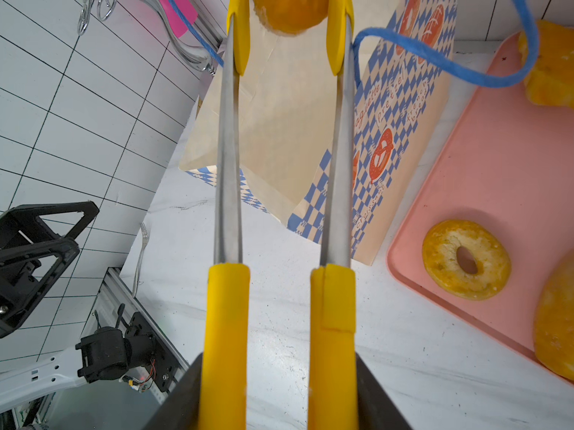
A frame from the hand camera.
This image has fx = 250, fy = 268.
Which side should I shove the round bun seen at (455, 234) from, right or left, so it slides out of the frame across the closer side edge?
Left.
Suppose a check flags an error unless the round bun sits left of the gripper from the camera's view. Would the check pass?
No.
